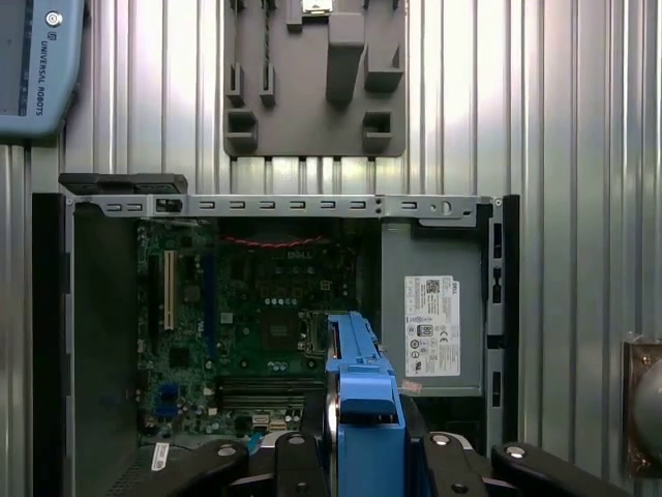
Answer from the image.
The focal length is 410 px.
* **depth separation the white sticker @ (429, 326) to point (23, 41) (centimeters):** 11.7
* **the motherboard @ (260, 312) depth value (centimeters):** 45.3
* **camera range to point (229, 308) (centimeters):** 45.3
